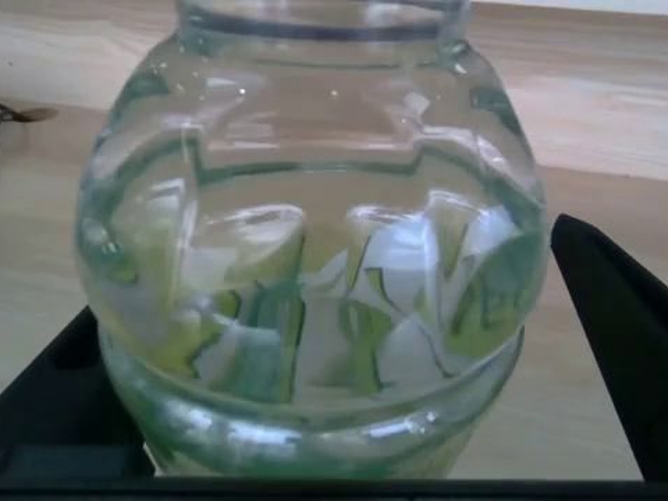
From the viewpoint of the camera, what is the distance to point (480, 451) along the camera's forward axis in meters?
0.215

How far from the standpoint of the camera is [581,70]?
1.279ft

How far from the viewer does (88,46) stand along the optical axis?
523mm

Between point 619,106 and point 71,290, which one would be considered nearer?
point 71,290

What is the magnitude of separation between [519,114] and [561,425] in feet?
0.980

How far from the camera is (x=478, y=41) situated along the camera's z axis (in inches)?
15.74

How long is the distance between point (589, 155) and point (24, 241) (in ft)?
1.612

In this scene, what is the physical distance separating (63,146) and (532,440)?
0.500 meters

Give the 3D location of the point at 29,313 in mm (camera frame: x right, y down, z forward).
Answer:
(-189, 39, 287)

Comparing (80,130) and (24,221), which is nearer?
(24,221)

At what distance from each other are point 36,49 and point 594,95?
60.7 cm

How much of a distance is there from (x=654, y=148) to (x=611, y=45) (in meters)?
0.106

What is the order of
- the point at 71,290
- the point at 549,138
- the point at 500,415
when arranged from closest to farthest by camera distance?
1. the point at 500,415
2. the point at 71,290
3. the point at 549,138

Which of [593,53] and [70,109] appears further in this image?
[70,109]

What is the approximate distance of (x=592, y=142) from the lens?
42.2 cm

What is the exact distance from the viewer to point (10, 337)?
272mm

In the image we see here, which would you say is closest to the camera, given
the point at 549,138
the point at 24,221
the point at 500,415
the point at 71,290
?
the point at 500,415

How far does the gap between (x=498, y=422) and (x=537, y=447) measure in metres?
0.020

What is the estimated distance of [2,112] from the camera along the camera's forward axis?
54.7 cm

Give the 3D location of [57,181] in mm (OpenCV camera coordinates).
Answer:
(-252, -63, 422)

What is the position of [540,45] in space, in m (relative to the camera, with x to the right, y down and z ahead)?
(0.179, -0.178, 0.387)

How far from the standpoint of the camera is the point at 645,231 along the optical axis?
1.178 feet

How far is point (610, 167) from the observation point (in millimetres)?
431
